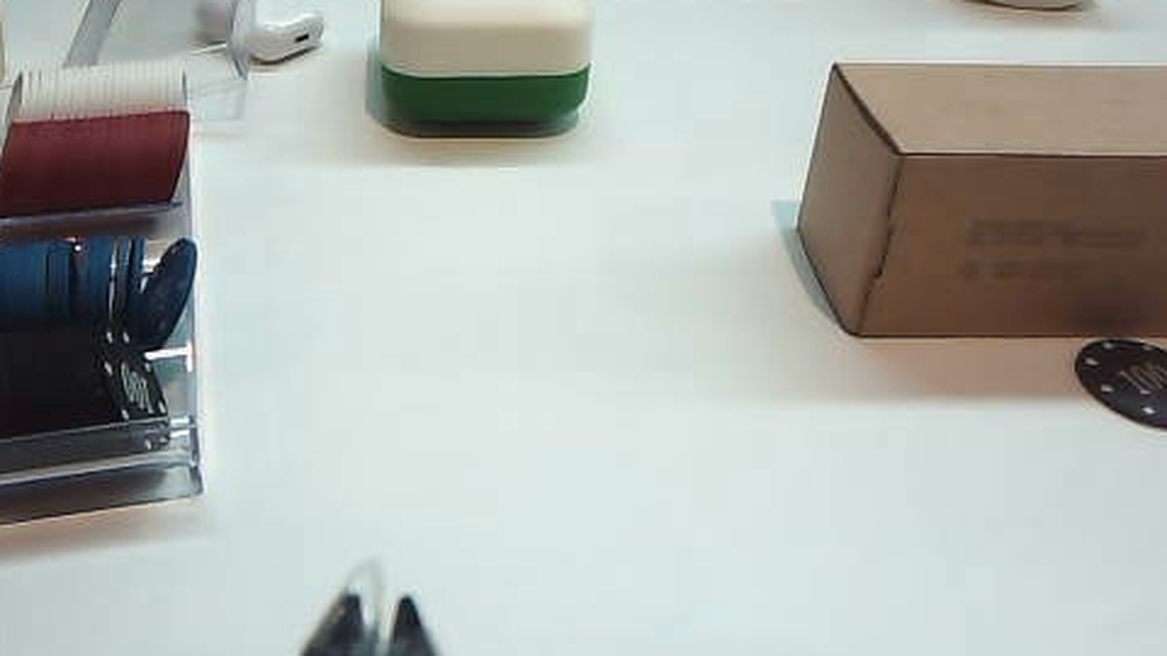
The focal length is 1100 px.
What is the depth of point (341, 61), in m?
0.51
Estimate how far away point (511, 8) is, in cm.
43.0
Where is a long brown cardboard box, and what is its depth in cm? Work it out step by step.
Pixel: (1036, 200)
Endpoints: (1017, 337), (1018, 67)
Size in pixels = √((1018 - 1017)² + (337 - 67)²) = 270 px
Real size ≈ 8.8 cm
Distance = focal length × real size / size in pixels = 1100 × 8.8 / 270 = 35.9 cm
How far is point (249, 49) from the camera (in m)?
0.51
